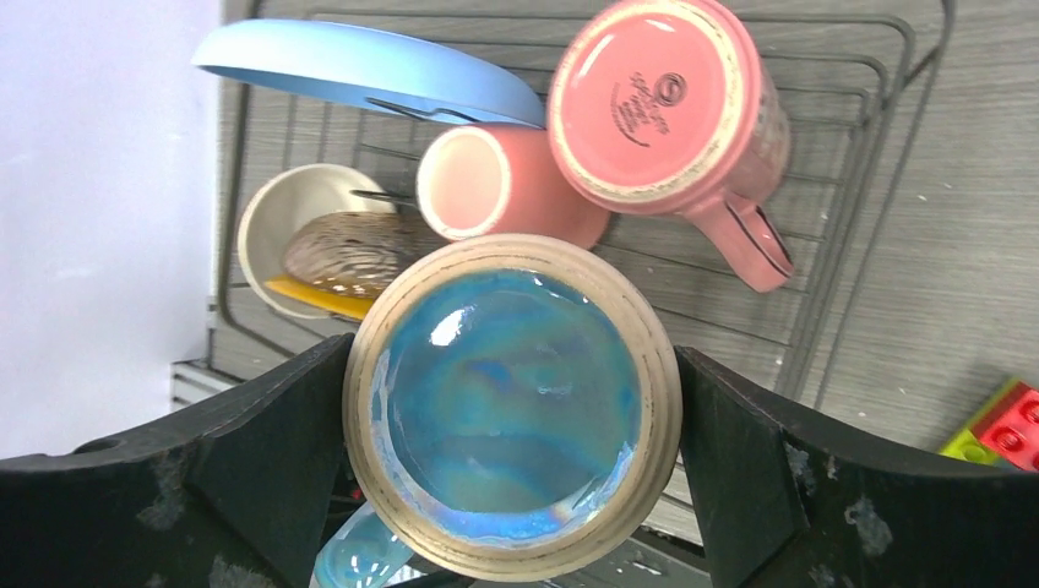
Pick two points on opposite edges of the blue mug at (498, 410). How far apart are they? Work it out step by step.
True size ≈ 7.9 cm
Edge pixels: (343, 410), (681, 410)
Size in pixels = 681 − 343 = 338 px
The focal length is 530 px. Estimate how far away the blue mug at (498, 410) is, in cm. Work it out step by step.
Distance from the camera = focal length × true size ÷ size in pixels = 530 × 7.9 ÷ 338 = 12.4 cm
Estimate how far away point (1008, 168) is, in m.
0.255
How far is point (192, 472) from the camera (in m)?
0.072
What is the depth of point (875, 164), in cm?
28.1
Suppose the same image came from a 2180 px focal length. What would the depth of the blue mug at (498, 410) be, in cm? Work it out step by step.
Distance from the camera = focal length × true size ÷ size in pixels = 2180 × 7.9 ÷ 338 = 51.0 cm
